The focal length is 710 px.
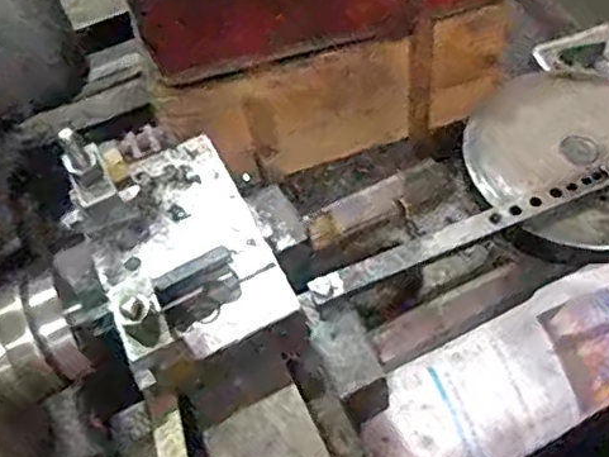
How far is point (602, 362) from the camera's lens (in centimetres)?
61.1

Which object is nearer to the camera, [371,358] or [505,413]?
[371,358]

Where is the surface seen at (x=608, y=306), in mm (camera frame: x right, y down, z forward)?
(269, 69, 614)

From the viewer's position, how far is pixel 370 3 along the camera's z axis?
2.041 ft

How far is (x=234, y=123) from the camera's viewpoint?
71.4cm

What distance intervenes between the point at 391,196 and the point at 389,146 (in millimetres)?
188

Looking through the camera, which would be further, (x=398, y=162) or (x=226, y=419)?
(x=398, y=162)

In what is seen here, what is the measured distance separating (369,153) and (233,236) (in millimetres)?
315

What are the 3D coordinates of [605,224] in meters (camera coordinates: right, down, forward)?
(0.236, -0.003, 0.539)

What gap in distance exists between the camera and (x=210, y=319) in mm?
468

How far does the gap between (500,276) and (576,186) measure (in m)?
0.093

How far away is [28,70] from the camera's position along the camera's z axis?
2.083 feet

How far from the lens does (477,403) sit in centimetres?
59.4

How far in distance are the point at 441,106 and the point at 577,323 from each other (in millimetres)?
314

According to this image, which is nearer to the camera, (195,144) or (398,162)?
(195,144)

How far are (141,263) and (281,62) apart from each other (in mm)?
257

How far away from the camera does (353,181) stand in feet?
2.583

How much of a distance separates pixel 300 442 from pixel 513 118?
33.3 centimetres

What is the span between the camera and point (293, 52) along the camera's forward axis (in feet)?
2.145

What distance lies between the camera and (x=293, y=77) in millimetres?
674

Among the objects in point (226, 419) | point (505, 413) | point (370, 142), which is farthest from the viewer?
point (370, 142)

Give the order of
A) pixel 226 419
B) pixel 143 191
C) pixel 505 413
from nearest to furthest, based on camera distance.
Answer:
pixel 226 419, pixel 143 191, pixel 505 413

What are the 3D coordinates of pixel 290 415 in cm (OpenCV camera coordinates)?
(-0.8, 12.1, 46.7)
